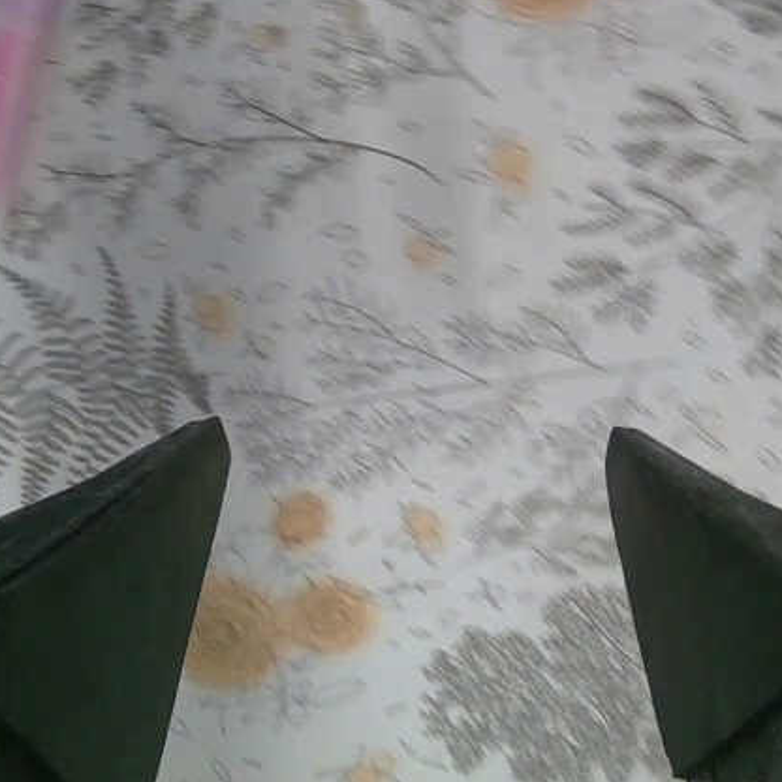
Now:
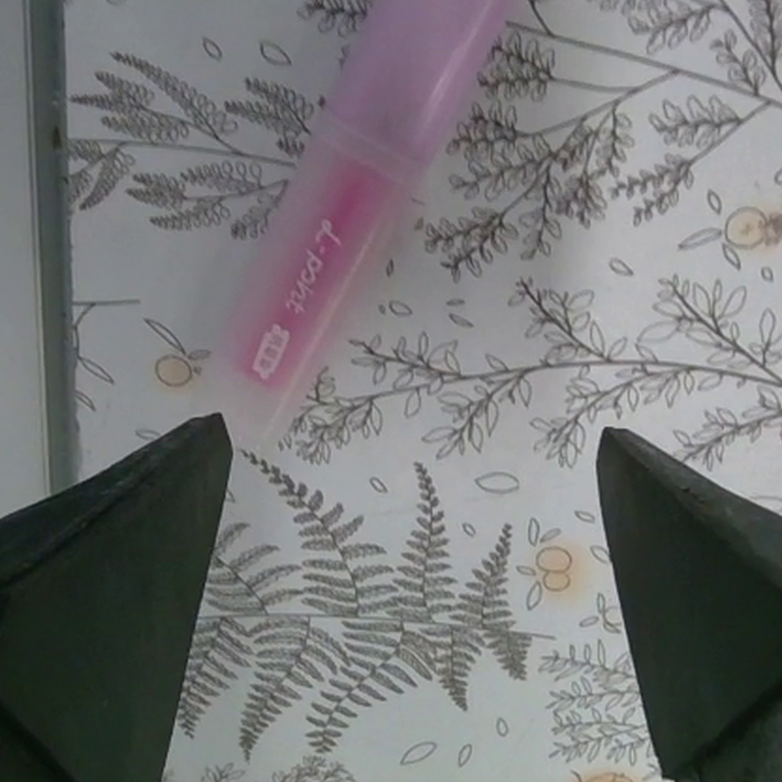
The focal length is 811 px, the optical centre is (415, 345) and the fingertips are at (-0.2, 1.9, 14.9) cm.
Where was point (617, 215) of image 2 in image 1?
[180, 47]
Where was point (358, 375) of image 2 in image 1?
[49, 188]
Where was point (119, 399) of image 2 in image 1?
out of view
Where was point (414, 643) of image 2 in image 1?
[129, 398]
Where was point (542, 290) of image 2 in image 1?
[146, 105]
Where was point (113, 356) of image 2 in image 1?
out of view
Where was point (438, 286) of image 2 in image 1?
[85, 117]
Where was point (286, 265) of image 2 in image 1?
out of view
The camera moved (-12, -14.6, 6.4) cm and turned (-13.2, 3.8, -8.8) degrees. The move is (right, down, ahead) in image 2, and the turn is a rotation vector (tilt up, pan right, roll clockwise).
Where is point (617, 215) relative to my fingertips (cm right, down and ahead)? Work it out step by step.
Same point in image 1: (180, 47)
Lens distortion: small
Without the rotation = (180, 47) rotated by (13.2, -3.8, 8.8) degrees = (157, -243)
Disparity in x = 157 - 617 = -460 px
Pixels from centre = 157 - 415 = -258 px
Depth = (focal length * move right - pixels from centre * move ahead) / disparity = (811 * (-12) - (-258) * 6.4) / (-460) = (-9732 - (-1651.2)) / (-460) = -8080.8 / (-460) = 17.6 cm
Right of the camera = (x - centre x) * depth / focal length = (617 - 415) * 17.6 / 811 = 4.4 cm
Down from the camera = (y - centre y) * depth / focal length = (215 - 345) * 17.6 / 811 = -2.8 cm
From the fingertips = (right, down, depth) - fingertips = (4.4, -2.8, 17.6) - (-0.2, 1.9, 14.9) = (4.6, -4.7, 2.7) cm
If I closed now, would that point be between the fingertips? no
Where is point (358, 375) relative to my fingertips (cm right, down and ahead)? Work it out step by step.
Same point in image 1: (49, 188)
Lens distortion: small
Without the rotation = (49, 188) rotated by (13.2, -3.8, 8.8) degrees = (-6, -95)
Disparity in y = -95 - 375 = -470 px
Pixels from centre = -95 - 345 = -440 px
Depth = (focal length * move down - pixels from centre * move ahead) / disparity = (811 * (-14.6) - (-440) * 6.4) / (-470) = (-11840.6 - (-2816)) / (-470) = -9024.6 / (-470) = 19.2 cm
Right of the camera = (x - centre x) * depth / focal length = (358 - 415) * 19.2 / 811 = -1.3 cm
Down from the camera = (y - centre y) * depth / focal length = (375 - 345) * 19.2 / 811 = 0.7 cm
From the fingertips = (right, down, depth) - fingertips = (-1.3, 0.7, 19.2) - (-0.2, 1.9, 14.9) = (-1.1, -1.2, 4.3) cm
If I closed now, would that point be between the fingertips? no
